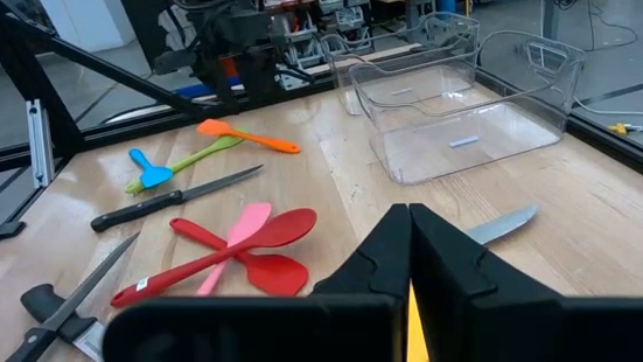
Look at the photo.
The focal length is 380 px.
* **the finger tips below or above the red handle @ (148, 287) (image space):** Above.
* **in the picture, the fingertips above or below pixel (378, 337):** Above.
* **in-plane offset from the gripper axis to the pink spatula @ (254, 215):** Left 136 mm / down 151 mm.
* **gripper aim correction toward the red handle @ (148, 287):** Left 213 mm / down 179 mm.
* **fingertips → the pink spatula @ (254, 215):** 334 mm.
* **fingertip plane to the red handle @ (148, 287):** 181 mm.
